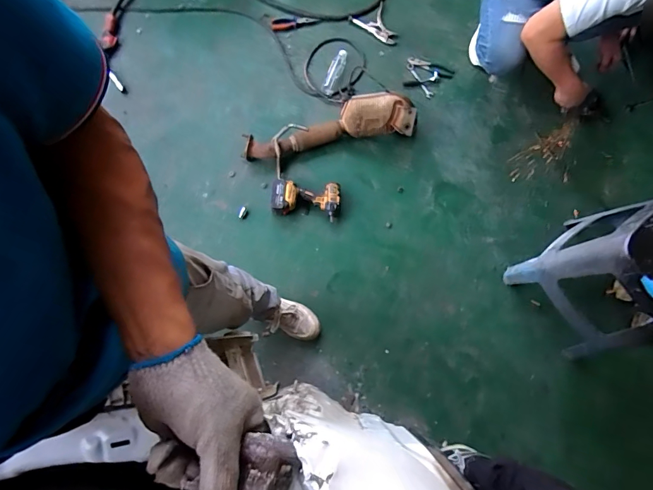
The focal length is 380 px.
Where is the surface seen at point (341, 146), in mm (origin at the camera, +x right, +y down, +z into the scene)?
(61, -390, 1517)

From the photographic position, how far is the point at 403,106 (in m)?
1.379

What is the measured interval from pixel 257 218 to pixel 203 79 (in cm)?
81.6

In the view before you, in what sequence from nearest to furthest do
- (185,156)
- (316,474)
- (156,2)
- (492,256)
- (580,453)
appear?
(316,474) < (580,453) < (492,256) < (185,156) < (156,2)

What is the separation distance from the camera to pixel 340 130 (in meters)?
1.490

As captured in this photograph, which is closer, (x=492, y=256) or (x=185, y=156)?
(x=492, y=256)

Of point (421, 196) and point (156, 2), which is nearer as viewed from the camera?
point (421, 196)

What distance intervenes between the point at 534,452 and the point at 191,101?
1908 mm

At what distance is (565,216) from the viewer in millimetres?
1448

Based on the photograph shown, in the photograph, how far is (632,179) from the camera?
63.45 inches

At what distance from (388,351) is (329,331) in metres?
0.212

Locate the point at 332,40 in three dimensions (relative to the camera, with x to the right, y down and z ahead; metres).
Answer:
(0.027, -0.914, 1.713)

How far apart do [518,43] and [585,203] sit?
25.19 inches

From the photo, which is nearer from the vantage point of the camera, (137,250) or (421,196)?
(137,250)

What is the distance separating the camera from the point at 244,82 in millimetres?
1728

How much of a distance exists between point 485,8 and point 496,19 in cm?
7.3

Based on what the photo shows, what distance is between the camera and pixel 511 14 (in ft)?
3.990

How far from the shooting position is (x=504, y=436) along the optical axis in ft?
3.993

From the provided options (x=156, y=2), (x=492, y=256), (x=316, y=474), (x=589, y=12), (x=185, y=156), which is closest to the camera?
(x=316, y=474)

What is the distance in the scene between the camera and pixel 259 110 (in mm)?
1646

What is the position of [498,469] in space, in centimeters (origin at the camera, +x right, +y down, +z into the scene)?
(49.6, 64.8, 110.8)

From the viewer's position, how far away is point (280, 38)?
175.0 cm

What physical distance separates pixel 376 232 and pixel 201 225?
659 mm
